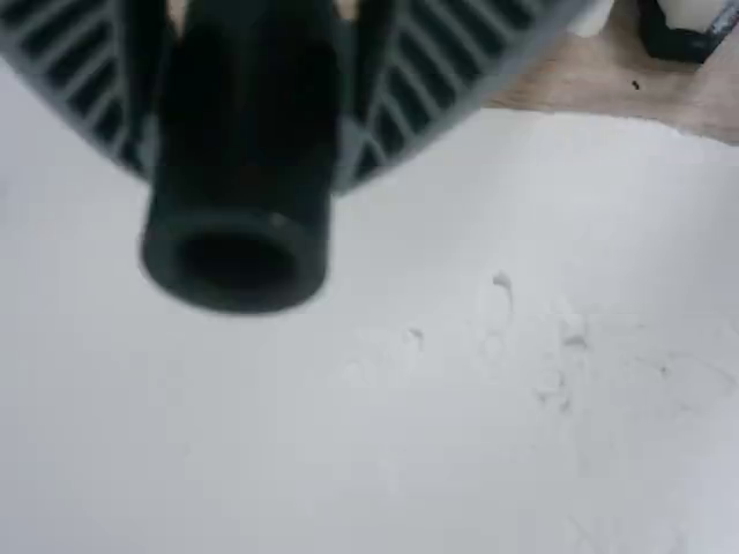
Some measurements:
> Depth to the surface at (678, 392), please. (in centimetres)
about 24.7 centimetres
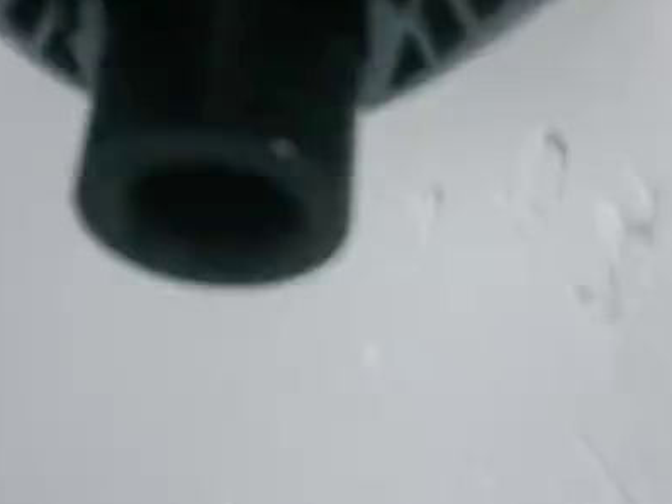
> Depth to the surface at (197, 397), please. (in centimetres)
about 26.5 centimetres
